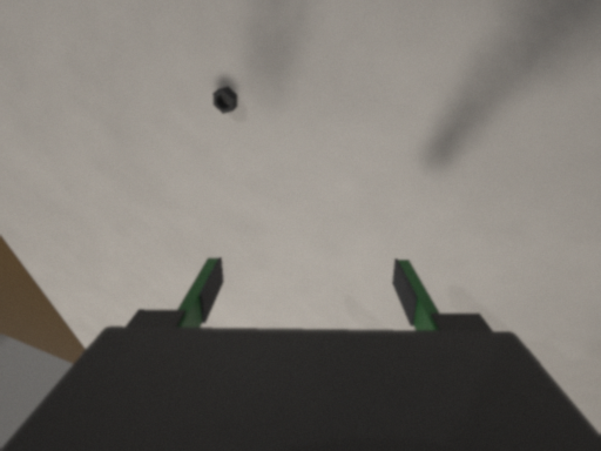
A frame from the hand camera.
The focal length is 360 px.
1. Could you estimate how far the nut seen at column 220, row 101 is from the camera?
16.1 cm
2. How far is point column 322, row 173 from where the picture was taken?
17.1 cm
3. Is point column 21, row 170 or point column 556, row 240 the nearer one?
point column 556, row 240
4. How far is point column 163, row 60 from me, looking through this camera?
15.9 cm
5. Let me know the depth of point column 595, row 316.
17.3 cm
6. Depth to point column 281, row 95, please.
15.2 cm
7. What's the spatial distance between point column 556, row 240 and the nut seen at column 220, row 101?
15.7 cm
